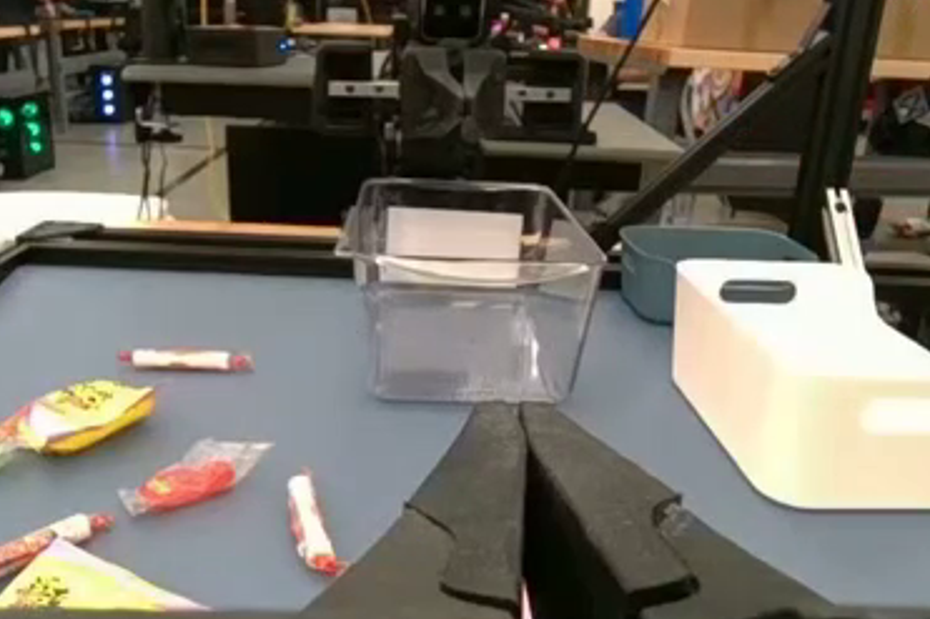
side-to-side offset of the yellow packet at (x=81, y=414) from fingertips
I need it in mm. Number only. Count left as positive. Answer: 213
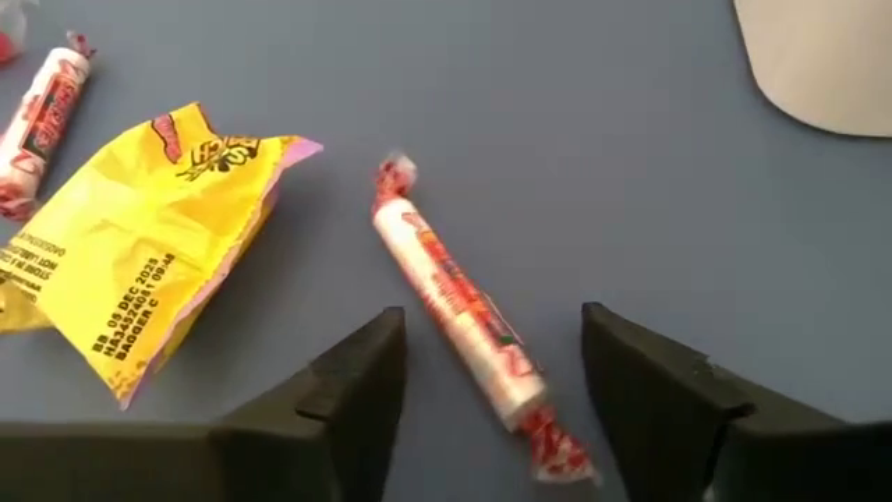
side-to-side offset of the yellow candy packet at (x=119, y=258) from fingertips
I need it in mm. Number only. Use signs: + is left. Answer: 84
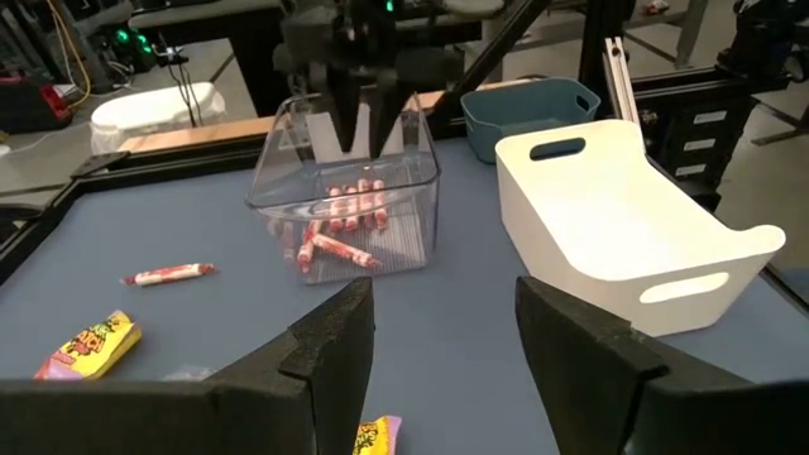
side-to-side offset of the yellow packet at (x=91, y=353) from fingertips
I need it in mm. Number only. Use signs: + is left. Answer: 264
